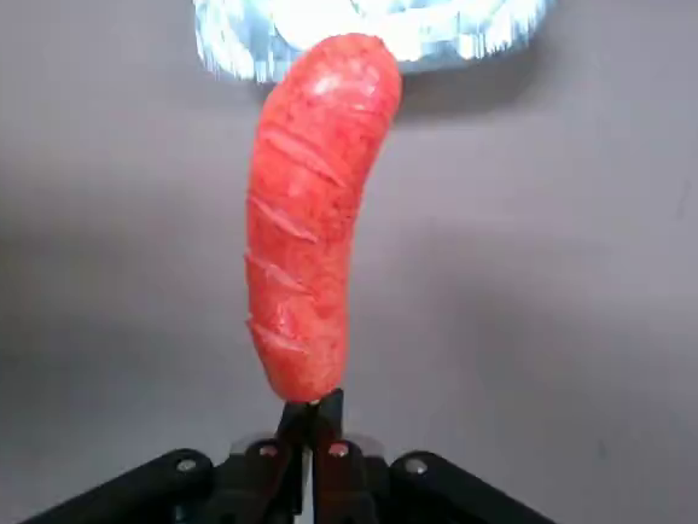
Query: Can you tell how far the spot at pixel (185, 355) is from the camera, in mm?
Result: Roughly 307 millimeters
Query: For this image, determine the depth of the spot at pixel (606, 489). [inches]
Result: Roughly 10.9 inches
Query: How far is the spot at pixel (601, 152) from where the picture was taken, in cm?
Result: Roughly 24.2 centimeters
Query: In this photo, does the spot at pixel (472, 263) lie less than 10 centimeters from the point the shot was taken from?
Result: Nope
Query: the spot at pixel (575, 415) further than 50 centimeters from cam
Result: Nope
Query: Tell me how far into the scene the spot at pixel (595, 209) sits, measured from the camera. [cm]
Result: Roughly 24.8 centimeters
